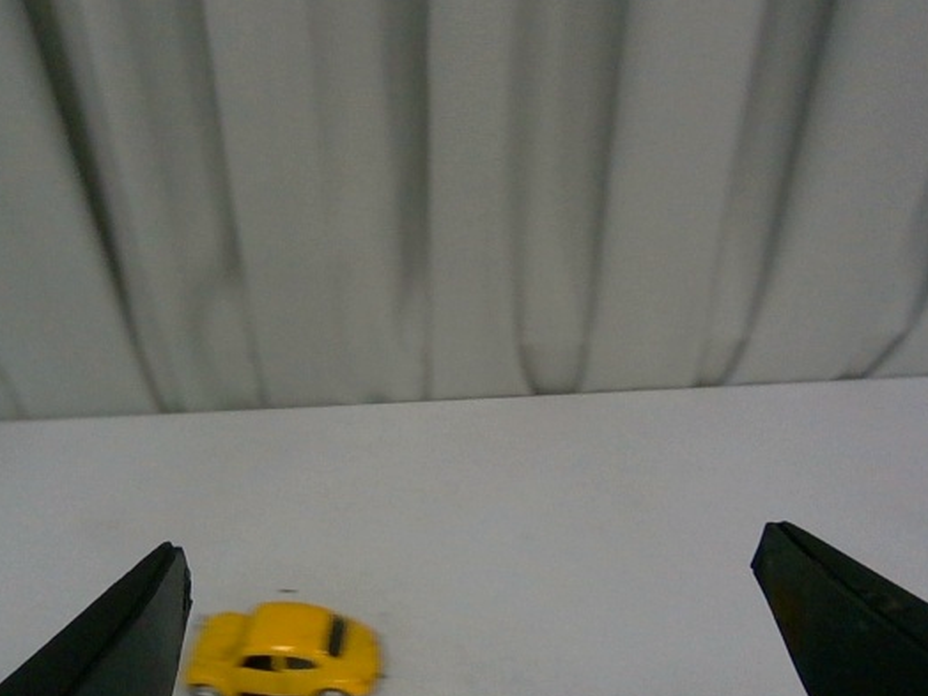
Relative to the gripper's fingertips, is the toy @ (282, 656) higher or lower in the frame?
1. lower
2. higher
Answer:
1
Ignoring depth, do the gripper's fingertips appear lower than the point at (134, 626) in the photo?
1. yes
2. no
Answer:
2
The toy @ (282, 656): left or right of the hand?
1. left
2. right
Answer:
1
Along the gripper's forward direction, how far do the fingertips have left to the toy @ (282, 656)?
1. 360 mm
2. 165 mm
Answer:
2
